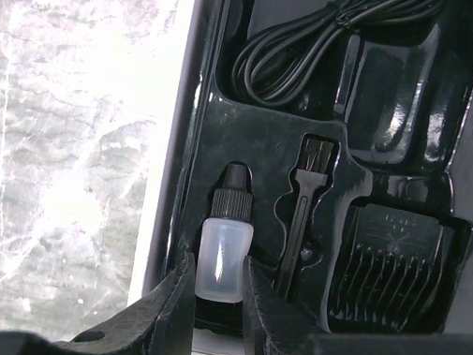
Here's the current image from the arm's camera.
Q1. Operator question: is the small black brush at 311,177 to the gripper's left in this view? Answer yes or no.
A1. No

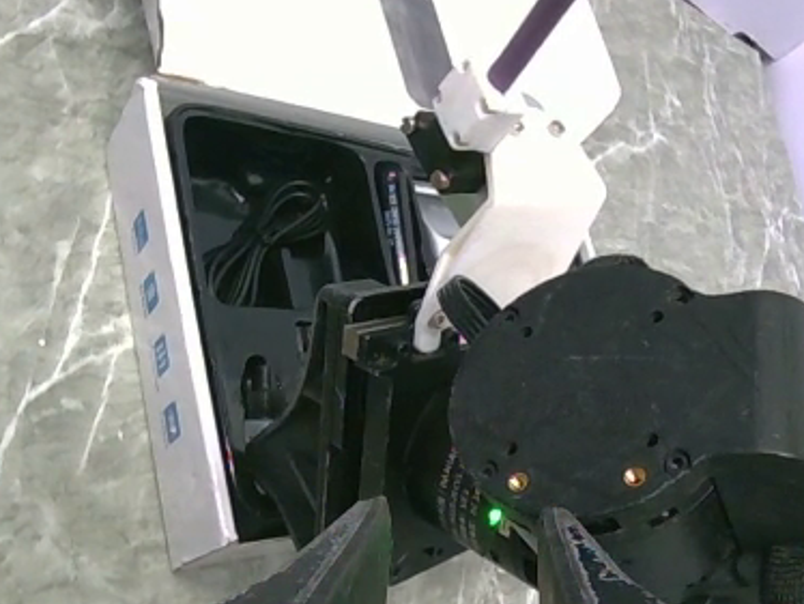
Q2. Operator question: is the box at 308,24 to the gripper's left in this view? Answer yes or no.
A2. Yes

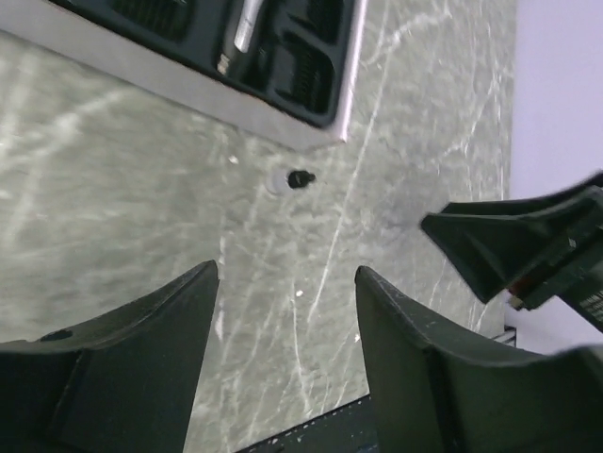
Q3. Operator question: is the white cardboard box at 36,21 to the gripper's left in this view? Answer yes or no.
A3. Yes

